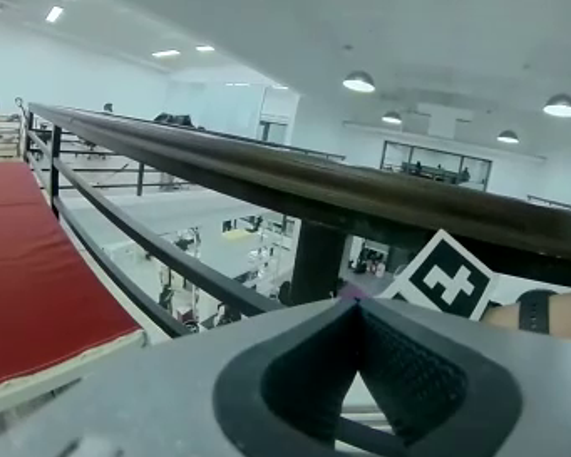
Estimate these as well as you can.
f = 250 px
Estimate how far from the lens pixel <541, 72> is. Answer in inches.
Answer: 93.7 in, roughly.
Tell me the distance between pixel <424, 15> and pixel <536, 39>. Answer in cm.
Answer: roughly 183.4 cm
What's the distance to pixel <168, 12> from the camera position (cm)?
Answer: Somewhere near 219.5 cm.
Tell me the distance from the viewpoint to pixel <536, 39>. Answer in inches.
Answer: Pixel <536, 39> sits about 71.8 in away.
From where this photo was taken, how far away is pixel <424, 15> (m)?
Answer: About 2.554 m.
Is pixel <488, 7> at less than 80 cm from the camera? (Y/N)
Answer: N.
